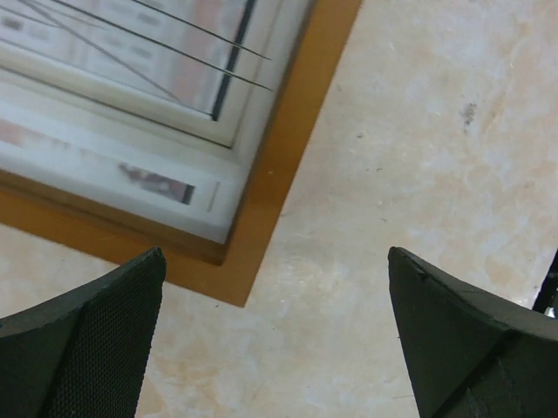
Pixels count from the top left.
Camera distance of the spot at pixel (x=251, y=307)?
0.244 metres
Give the depth of the spot at pixel (x=497, y=347) relative to the camera.
0.075 metres
Between the spot at pixel (x=528, y=282) and the spot at pixel (x=6, y=344), what's closest to the camera?
the spot at pixel (x=6, y=344)
What depth does the camera see the spot at pixel (x=220, y=131) at?
0.206 metres
Tell me how far into the scene the spot at pixel (x=542, y=294) sits, measured from the camera.
0.236 metres
From this vantage point, how far off is the spot at pixel (x=197, y=176)?
0.214 metres
Report the point-to-point distance between the spot at pixel (x=528, y=282) and the spot at pixel (x=497, y=347).
0.195 metres
